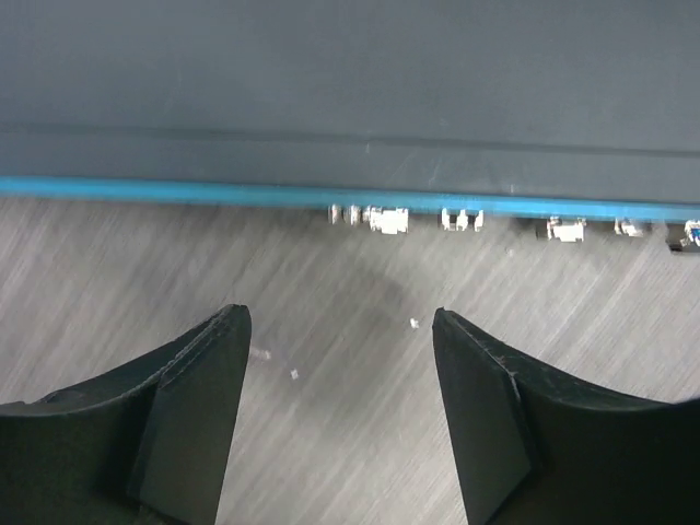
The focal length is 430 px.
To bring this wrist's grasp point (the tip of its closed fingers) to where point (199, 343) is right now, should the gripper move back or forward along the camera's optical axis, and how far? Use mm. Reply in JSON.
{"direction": "back", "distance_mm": 42}

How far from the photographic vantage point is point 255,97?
13.3 centimetres

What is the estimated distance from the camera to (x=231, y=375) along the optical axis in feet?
0.419

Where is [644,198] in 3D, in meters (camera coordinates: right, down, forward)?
(0.093, -0.021, 0.135)

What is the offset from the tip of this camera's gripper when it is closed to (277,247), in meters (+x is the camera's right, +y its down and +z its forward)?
(-0.027, -0.025, 0.030)

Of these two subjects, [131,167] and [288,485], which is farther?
[288,485]

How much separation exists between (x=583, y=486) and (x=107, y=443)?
0.226 ft

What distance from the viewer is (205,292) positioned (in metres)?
0.181

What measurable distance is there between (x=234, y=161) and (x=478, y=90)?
0.079m

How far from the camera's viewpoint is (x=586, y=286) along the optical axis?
181 mm

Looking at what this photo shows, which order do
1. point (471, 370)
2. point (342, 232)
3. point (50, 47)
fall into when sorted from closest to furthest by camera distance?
point (471, 370), point (50, 47), point (342, 232)

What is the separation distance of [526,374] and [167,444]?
0.239ft

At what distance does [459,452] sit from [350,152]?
0.094 meters

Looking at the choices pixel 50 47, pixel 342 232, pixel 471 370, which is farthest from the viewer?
pixel 342 232

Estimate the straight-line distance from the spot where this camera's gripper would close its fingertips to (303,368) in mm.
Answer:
47

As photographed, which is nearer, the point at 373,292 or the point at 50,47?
the point at 50,47

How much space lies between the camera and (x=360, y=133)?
5.25 inches

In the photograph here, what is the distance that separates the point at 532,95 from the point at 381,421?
139 mm

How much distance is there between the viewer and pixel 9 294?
181 millimetres

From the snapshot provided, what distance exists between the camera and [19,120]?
0.133 m

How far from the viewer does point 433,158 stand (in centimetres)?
13.4

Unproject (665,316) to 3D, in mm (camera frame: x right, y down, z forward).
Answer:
(135, 22, 182)

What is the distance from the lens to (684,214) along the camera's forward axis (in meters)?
0.135

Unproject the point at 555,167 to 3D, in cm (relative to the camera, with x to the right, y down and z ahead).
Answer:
(6.4, -3.0, 13.4)

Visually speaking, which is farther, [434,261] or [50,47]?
[434,261]

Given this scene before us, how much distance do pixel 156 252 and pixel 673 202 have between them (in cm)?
19.0

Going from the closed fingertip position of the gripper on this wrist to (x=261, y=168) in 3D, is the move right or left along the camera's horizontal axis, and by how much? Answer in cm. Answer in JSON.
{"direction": "left", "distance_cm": 2.5}
